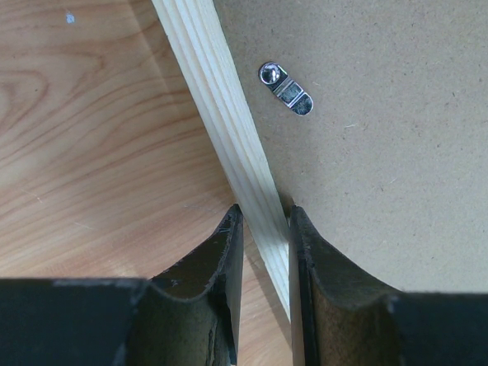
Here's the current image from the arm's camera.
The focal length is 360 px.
Question: If we only count the gripper's forward direction, how far is the small metal clip from the fingertips? Tell me briefly.
Answer: 0.9 inches in the pointing direction.

Question: What lateral offset separates the small metal clip from the gripper's fingertips? Tell me briefly.
Answer: Looks like 0.1 inches to the right.

